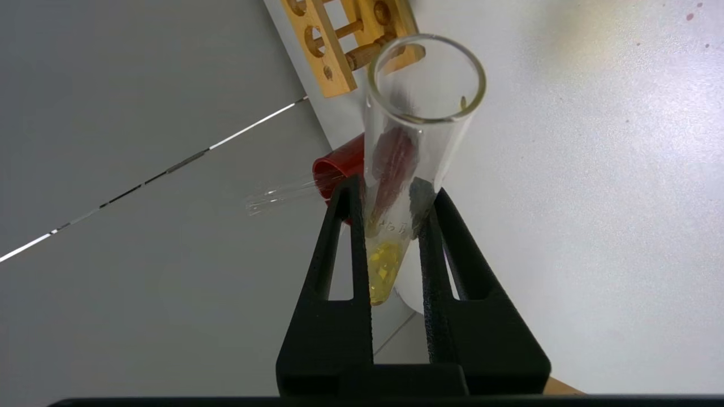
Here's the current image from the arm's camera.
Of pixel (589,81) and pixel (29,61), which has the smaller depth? Of the two, pixel (589,81) and pixel (29,61), the one nearest the camera is pixel (589,81).
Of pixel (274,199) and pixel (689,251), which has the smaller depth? Of the two, pixel (274,199) and pixel (689,251), the one nearest the camera is pixel (689,251).
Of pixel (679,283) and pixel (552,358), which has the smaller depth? Of the two, pixel (679,283) and pixel (552,358), the one nearest the camera is pixel (679,283).
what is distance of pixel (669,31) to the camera Looking through the camera, pixel (669,31) is about 18.6 centimeters away.
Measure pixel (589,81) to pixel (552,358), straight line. Taking depth into account, pixel (589,81) and pixel (552,358) are 32.1 centimeters apart.
